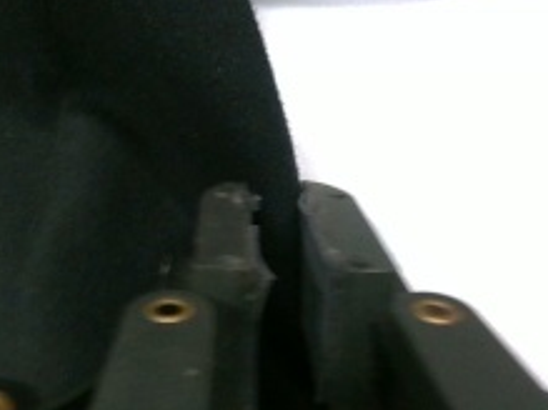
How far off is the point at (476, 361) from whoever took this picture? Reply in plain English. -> The point at (476, 361) has a depth from the camera of 61mm.
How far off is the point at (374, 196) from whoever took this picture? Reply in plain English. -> The point at (374, 196) has a depth from the camera of 138mm.
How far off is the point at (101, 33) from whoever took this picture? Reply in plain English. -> The point at (101, 33) has a depth from the camera of 127mm.
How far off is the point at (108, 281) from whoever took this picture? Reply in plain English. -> The point at (108, 281) has a depth from the camera of 125mm.
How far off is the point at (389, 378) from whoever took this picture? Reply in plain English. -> The point at (389, 378) has a depth from the camera of 70mm.
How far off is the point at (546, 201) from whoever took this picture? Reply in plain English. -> The point at (546, 201) has a depth from the camera of 136mm.
